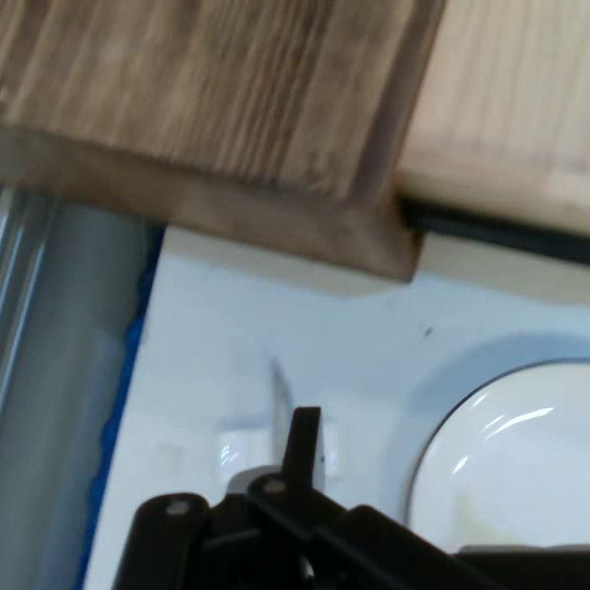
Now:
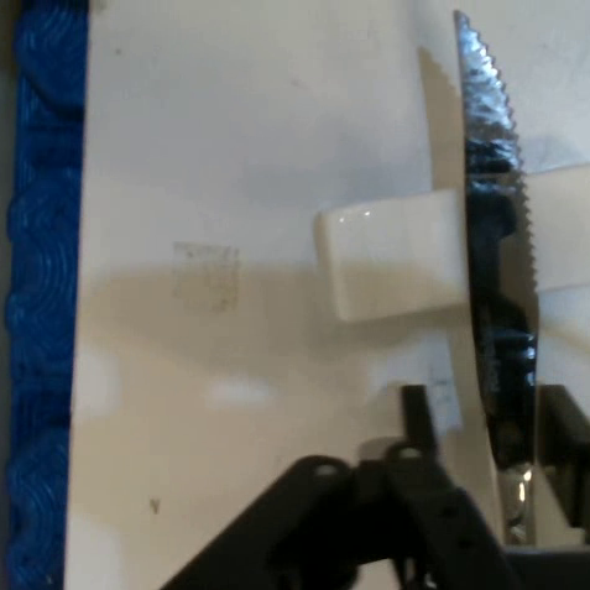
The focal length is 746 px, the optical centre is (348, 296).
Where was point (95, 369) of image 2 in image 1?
[111, 499]
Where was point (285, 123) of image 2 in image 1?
[214, 391]
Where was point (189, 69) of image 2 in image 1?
[178, 365]
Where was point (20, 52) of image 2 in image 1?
[130, 335]
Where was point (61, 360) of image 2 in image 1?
hidden
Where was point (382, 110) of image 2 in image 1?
[256, 389]
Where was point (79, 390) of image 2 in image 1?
[102, 509]
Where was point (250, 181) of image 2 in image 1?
[195, 415]
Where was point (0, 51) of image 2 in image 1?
[121, 332]
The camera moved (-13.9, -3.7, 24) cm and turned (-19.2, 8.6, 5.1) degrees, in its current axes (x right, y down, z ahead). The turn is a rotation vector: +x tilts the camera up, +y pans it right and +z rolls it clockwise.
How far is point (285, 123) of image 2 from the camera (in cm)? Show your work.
Same point in image 1: (214, 391)
Lens distortion: small
Corrected for the turn = (214, 391) rotated by (19.2, -8.6, -5.1) degrees = (89, 154)
Shift in x = 89 - 285 = -196 px
Pixels from centre = 89 - 348 = -259 px
Depth = (focal length * move right - pixels from centre * move ahead) / shift = (746 * (-13.9) - (-259) * 24) / (-196) = (-10369.4 - (-6216)) / (-196) = -4153.4 / (-196) = 21.2 cm
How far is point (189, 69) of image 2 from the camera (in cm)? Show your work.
Same point in image 1: (178, 365)
Lens distortion: small
Corrected for the turn = (178, 365) rotated by (19.2, -8.6, -5.1) degrees = (45, 130)
Shift in x = 45 - 189 = -144 px
Pixels from centre = 45 - 348 = -303 px
Depth = (focal length * move right - pixels from centre * move ahead) / shift = (746 * (-13.9) - (-303) * 24) / (-144) = (-10369.4 - (-7272)) / (-144) = -3097.4 / (-144) = 21.5 cm
